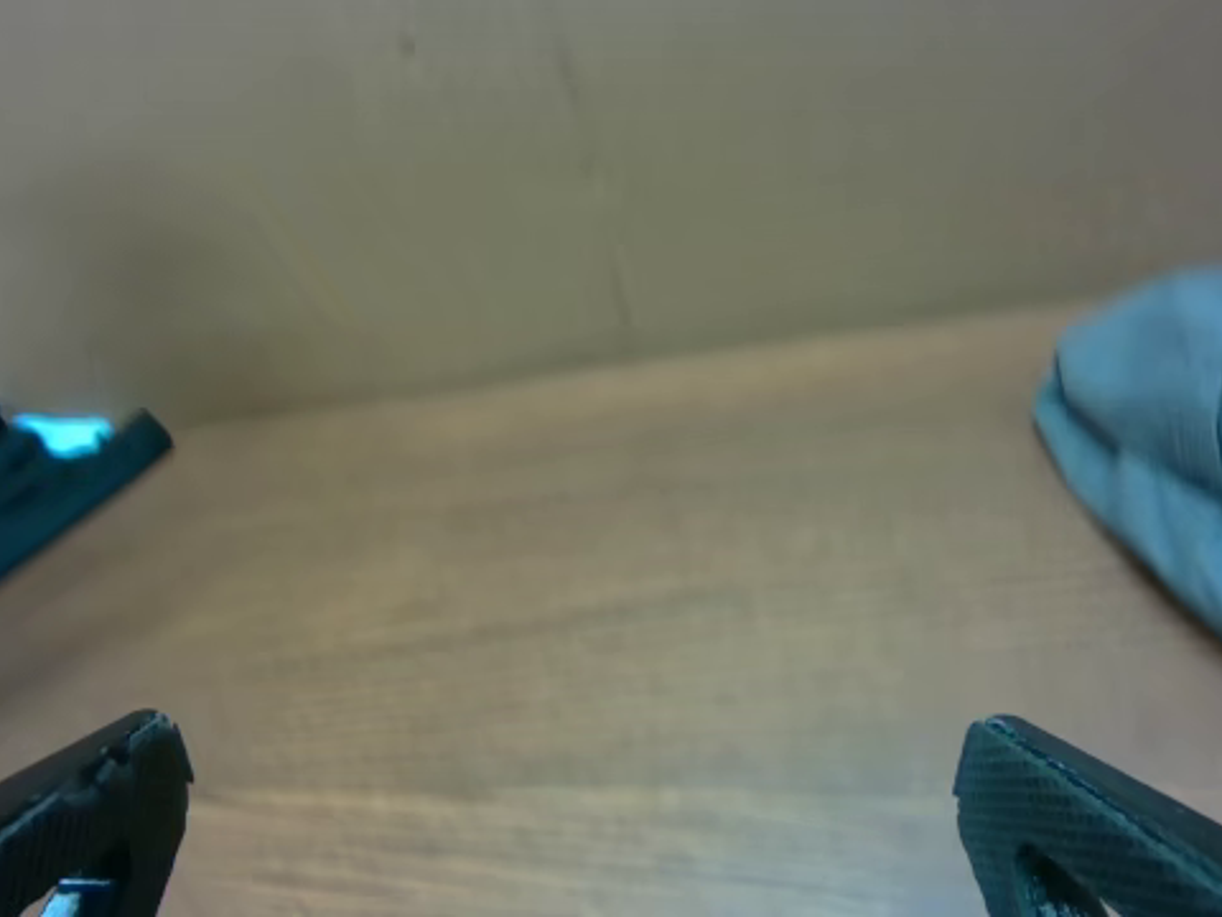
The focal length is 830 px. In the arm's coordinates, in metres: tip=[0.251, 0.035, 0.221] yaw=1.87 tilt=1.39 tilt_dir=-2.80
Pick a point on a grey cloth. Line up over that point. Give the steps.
Grey cloth: pixel (1215, 406)
Going straight down, the gripper lands: below the image
Gap right in the image ≈ 0.239 m
Gap up in the image ≈ 0.237 m
Image right, in the arm's axes = (cos(yaw), sin(yaw)) = (cos(1.87), sin(1.87)) = (-0.295, 0.956)
Image up, in the arm's axes = (-sin(yaw), cos(yaw)) = (-0.956, -0.295)
Move = gap right × image right + gap up × image up = 0.239 × (-0.295, 0.956) + 0.237 × (-0.956, -0.295) = (-0.297, 0.159) m
New position = tip + move = (0.251, 0.035) + (-0.297, 0.159) = (-0.046, 0.194) m
Length of the move = √((-0.297)² + 0.159²) = 0.337 m
Already lined up (within 0.02 m)? 0.337 ≥ 0.02, so no
